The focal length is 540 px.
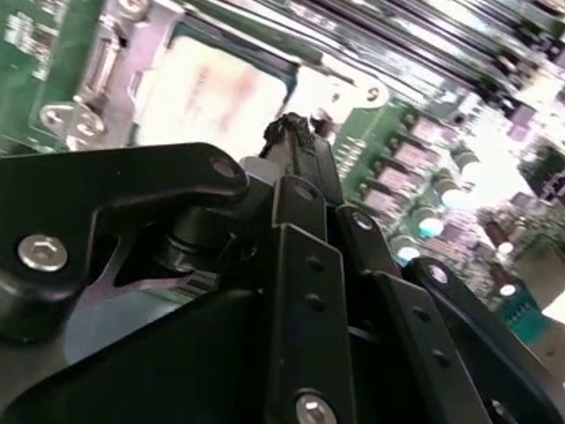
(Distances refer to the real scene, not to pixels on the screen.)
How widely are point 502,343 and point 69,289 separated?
8.3 centimetres

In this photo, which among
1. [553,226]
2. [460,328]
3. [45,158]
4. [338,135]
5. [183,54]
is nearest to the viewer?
[45,158]

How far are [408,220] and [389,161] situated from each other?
3.0 cm

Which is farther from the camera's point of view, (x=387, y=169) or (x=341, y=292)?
(x=387, y=169)

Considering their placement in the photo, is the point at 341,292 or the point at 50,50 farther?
the point at 50,50

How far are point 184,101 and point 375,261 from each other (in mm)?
91

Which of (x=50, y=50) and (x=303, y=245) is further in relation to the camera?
(x=50, y=50)

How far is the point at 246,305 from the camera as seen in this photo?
0.089 m

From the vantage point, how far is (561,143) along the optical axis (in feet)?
0.636

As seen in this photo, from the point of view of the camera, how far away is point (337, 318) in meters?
0.085

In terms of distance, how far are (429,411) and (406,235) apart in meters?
0.142

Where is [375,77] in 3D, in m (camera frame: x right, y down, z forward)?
(0.030, -0.044, 0.176)

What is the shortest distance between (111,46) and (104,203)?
0.313 ft

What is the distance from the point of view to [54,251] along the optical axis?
74 millimetres

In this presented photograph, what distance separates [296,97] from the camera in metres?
0.174

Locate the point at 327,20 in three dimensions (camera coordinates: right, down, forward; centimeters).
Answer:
(1.4, -5.9, 16.4)

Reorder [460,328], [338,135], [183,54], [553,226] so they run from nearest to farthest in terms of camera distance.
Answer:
[460,328] → [183,54] → [338,135] → [553,226]

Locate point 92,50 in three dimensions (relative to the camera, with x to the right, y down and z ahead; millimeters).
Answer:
(-61, -52, 166)

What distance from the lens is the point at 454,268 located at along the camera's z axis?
0.737 ft

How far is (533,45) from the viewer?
161mm

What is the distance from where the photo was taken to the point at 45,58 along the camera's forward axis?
0.562 feet

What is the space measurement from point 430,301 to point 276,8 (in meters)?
0.103

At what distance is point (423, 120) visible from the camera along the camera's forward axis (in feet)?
0.591
